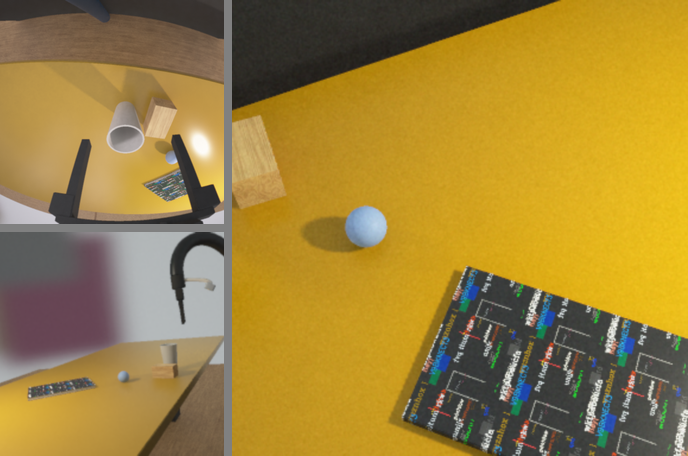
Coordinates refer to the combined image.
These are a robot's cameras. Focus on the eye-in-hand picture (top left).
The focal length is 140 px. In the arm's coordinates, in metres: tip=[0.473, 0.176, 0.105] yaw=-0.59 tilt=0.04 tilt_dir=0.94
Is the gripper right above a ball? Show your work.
Ball: pixel (170, 157)
Going straight down, the gripper lands at: (127, 83)
Offset right in the picture ≈ 0.115 m
Offset up in the picture ≈ -0.219 m
Picture right, in the arm's axes = (cos(yaw), sin(yaw)) = (cos(-0.59), sin(-0.59)) = (0.831, -0.556)
Picture up, in the arm's axes = (-sin(yaw), cos(yaw)) = (0.556, 0.831)
Move = offset right * picture right + offset up * picture up = 0.115 * (0.831, -0.556) + (-0.219) * (0.556, 0.831) = (-0.026, -0.246) m
Goal = tip + move = (0.473, 0.176) + (-0.026, -0.246) = (0.447, -0.070) m
Distance to move = sqrt((-0.026)^2 + (-0.246)^2) = 0.247 m
Lined up (within 0.02 m)? 0.247 >= 0.02, so no
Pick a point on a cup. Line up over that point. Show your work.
Cup: pixel (125, 134)
Going straight down, the gripper lands at: (127, 83)
Offset right in the picture ≈ -0.012 m
Offset up in the picture ≈ -0.095 m
Picture right, in the arm's axes = (cos(yaw), sin(yaw)) = (cos(-0.59), sin(-0.59)) = (0.831, -0.556)
Picture up, in the arm's axes = (-sin(yaw), cos(yaw)) = (0.556, 0.831)
Move = offset right * picture right + offset up * picture up = -0.012 * (0.831, -0.556) + (-0.095) * (0.556, 0.831) = (-0.063, -0.072) m
Goal = tip + move = (0.473, 0.176) + (-0.063, -0.072) = (0.410, 0.104) m
Distance to move = sqrt((-0.063)^2 + (-0.072)^2) = 0.096 m
Lined up before moving (within 0.02 m)? 0.096 >= 0.02, so no
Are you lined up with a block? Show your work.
Block: pixel (159, 117)
Going straight down, the gripper lands at: (127, 83)
Offset right in the picture ≈ 0.064 m
Offset up in the picture ≈ -0.068 m
Picture right, in the arm's axes = (cos(yaw), sin(yaw)) = (cos(-0.59), sin(-0.59)) = (0.831, -0.556)
Picture up, in the arm's axes = (-sin(yaw), cos(yaw)) = (0.556, 0.831)
Move = offset right * picture right + offset up * picture up = 0.064 * (0.831, -0.556) + (-0.068) * (0.556, 0.831) = (0.015, -0.092) m
Goal = tip + move = (0.473, 0.176) + (0.015, -0.092) = (0.488, 0.084) m
Distance to move = sqrt(0.015^2 + (-0.092)^2) = 0.093 m
Lined up (within 0.02 m)? 0.093 >= 0.02, so no
